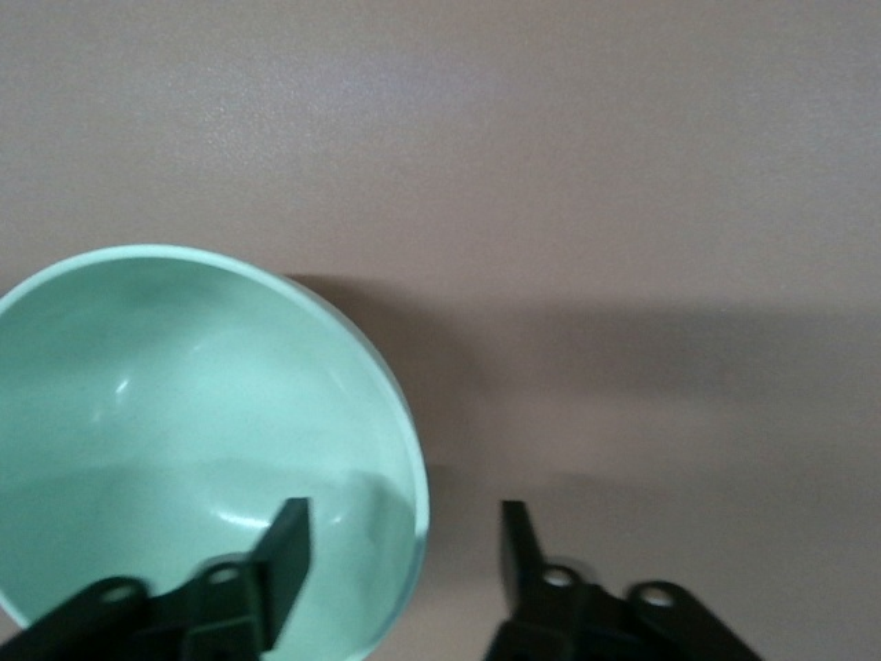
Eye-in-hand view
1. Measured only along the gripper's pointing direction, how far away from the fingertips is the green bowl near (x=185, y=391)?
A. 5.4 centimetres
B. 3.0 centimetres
B
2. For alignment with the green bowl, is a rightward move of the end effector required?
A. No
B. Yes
A
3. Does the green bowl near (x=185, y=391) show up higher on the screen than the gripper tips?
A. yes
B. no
A
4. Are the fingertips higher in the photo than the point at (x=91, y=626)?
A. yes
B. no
A
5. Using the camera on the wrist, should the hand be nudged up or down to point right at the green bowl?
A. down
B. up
B
